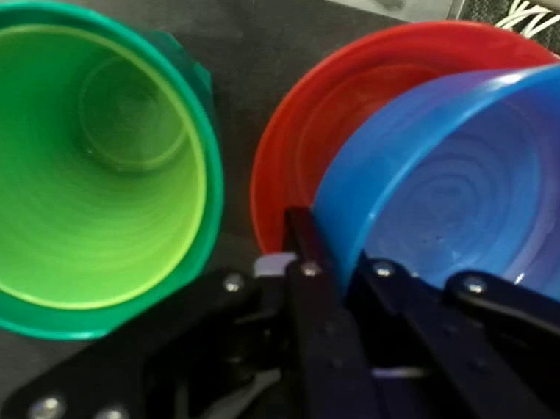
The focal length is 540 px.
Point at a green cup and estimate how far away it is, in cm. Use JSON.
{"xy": [47, 166], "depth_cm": 19.3}
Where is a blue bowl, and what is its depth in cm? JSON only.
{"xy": [511, 176], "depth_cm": 19.8}
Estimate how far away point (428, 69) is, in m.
0.21
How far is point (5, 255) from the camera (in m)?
0.16
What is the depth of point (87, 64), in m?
0.20
